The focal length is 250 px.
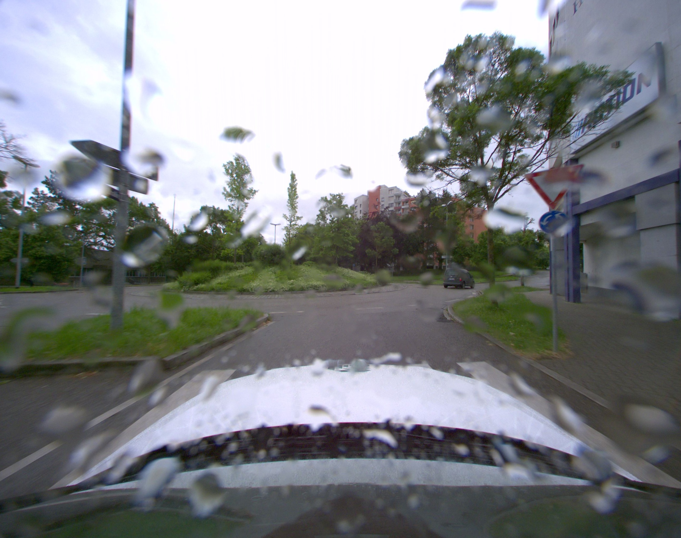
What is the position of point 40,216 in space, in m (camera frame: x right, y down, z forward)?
(-34.00, -5.67, 28.44)

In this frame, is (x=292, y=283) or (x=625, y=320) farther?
(x=292, y=283)

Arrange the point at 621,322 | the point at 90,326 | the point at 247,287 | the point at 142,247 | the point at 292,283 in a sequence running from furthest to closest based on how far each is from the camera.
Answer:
the point at 142,247 > the point at 292,283 > the point at 247,287 > the point at 621,322 > the point at 90,326

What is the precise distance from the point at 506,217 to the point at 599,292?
1592cm

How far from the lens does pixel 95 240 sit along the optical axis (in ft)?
125

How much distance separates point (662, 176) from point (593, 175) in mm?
7808

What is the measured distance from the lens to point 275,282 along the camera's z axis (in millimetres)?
16568

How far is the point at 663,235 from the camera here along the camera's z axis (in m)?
8.55

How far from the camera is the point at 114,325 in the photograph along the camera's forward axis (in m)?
4.78

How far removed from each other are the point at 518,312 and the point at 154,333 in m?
9.66

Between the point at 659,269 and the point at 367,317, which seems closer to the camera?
the point at 367,317

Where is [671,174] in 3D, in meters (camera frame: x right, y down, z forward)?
(10.57, -2.96, 8.25)

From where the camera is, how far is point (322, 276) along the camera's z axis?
1927 centimetres

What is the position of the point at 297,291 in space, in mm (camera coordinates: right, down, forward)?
(-3015, 1489, 16152)

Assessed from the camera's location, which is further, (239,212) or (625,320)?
(239,212)

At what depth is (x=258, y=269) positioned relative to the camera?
21.1 metres

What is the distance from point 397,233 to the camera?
50.3m

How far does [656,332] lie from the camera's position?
608 cm

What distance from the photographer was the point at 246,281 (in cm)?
1760

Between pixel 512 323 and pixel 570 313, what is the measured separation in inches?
163

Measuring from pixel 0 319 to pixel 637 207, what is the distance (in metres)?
21.2

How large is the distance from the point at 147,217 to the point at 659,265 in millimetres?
40417

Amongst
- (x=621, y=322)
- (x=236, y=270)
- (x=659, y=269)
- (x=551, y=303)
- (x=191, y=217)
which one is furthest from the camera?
(x=191, y=217)
